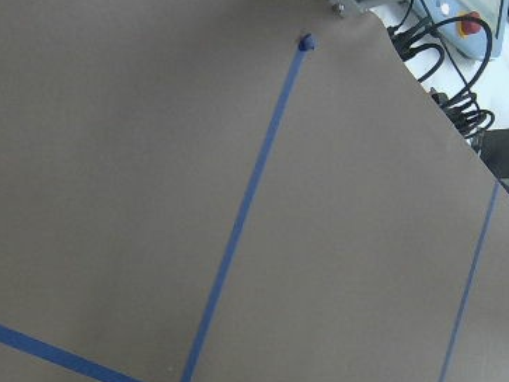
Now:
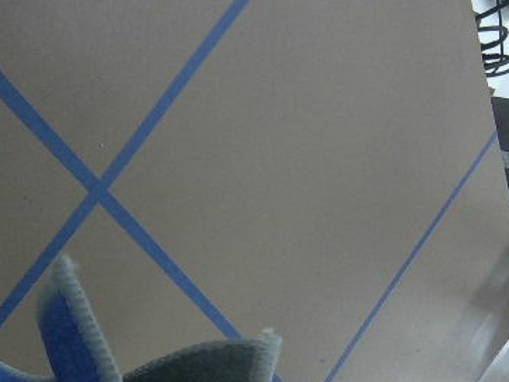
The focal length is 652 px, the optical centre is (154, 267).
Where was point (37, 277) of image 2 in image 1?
out of view
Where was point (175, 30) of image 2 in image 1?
[198, 258]
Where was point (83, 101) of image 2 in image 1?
[146, 346]
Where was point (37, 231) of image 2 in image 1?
out of view
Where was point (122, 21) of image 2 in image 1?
[157, 275]
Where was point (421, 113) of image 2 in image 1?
[421, 204]
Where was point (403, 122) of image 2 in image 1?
[408, 220]
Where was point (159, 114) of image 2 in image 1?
[205, 323]
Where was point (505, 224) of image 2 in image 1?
out of view
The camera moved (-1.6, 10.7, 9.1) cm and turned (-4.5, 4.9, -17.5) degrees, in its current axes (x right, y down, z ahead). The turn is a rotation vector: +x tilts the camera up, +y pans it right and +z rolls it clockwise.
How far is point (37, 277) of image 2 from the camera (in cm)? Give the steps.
Match in image 1: out of view, so can't triangulate
Depth by eye ≈ 40.4 cm
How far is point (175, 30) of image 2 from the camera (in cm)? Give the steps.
Match in image 1: (198, 258)
Lens distortion: small
With the camera's turn undone = (198, 258) rotated by (4.5, -4.9, 17.5) degrees = (152, 213)
Disparity in y = 213 - 30 = 183 px
Pixels from centre = 213 - 267 = -54 px
Depth = (focal length * move down - pixels from centre * move ahead) / disparity = (652 * 10.7 - (-54) * 9.1) / 183 = (6976.4 - (-491.4)) / 183 = 7467.8 / 183 = 40.8 cm
